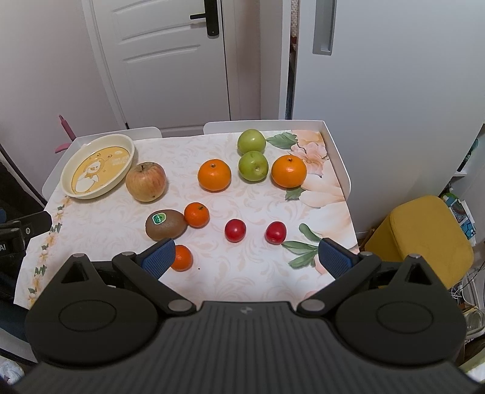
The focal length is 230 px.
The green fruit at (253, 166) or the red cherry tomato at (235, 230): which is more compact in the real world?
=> the red cherry tomato
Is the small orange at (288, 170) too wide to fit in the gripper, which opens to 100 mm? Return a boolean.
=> false
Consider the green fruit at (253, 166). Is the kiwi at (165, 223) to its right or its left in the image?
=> left
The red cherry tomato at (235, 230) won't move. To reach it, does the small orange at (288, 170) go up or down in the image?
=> down
